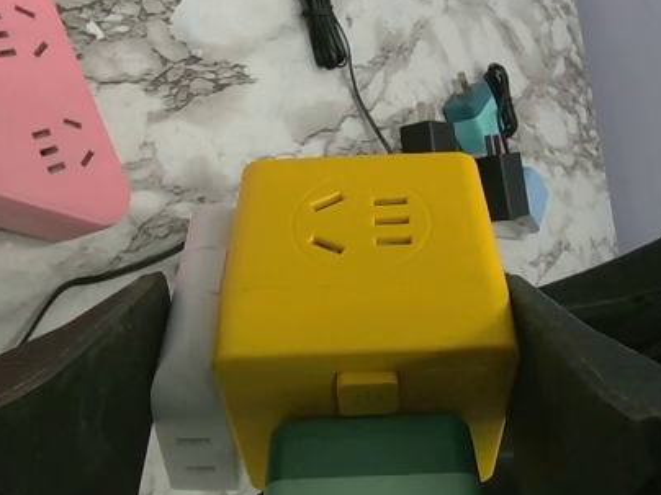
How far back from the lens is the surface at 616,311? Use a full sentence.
The surface at 616,311 sits 192 mm from the camera.
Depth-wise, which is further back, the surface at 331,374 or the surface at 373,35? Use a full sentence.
Comparing the surface at 331,374 with the surface at 373,35, the object at greater depth is the surface at 373,35.
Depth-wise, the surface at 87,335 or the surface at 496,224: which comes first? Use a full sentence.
For the surface at 87,335 versus the surface at 496,224, closer to the camera is the surface at 87,335.
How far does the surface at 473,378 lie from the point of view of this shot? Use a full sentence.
The z-distance from the camera to the surface at 473,378 is 124 mm.
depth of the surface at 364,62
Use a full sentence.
The surface at 364,62 appears at a camera distance of 423 mm.
